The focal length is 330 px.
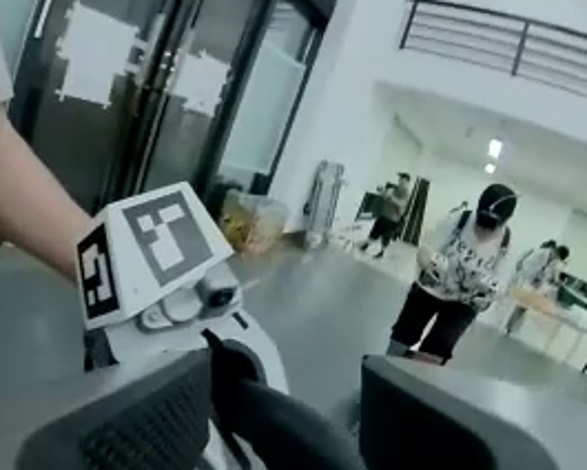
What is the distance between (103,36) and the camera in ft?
5.38

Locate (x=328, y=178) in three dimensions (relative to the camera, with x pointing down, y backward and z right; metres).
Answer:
(-0.667, -3.909, 0.421)

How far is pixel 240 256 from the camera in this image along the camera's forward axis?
2.90 metres

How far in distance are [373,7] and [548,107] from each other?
2.34 meters

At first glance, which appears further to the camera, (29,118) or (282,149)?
(282,149)

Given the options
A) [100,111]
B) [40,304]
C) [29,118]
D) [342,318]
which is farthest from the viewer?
[342,318]

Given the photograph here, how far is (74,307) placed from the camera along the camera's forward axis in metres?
1.46

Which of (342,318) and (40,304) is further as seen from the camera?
(342,318)

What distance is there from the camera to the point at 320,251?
4.02 m

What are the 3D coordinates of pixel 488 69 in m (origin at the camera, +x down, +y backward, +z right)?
(-1.996, -3.522, 2.447)

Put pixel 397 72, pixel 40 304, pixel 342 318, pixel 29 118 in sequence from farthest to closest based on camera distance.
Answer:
pixel 397 72 > pixel 342 318 > pixel 29 118 > pixel 40 304

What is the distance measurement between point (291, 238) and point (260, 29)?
92.51 inches

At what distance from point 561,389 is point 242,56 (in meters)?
4.42

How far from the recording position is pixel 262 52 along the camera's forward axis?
2.65 metres

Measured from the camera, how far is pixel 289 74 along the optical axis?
3.06 metres

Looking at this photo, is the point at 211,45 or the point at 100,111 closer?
the point at 100,111

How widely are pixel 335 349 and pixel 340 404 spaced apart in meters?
0.52

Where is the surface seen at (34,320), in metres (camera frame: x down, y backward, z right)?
(0.403, -1.250, -1.134)

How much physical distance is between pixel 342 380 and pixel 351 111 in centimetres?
288.6

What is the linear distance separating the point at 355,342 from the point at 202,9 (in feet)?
8.51

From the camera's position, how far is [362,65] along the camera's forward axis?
3.34m

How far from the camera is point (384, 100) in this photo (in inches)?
163.29

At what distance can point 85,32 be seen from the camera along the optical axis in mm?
1544
